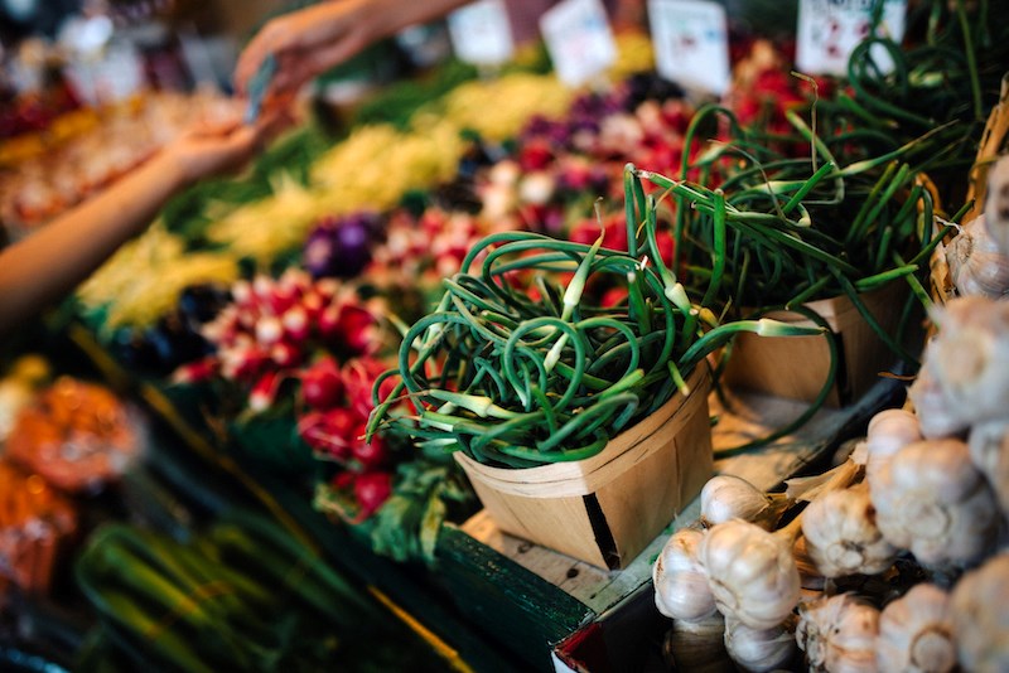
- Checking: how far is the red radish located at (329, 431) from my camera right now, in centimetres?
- 78.5 centimetres
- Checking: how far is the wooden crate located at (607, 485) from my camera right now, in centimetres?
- 55.8 centimetres
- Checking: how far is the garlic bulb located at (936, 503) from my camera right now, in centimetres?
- 44.5 centimetres
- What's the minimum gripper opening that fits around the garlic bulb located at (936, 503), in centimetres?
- 6.4 centimetres
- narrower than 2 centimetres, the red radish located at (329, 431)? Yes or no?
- no
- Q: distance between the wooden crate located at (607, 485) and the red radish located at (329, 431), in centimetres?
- 30.8 centimetres
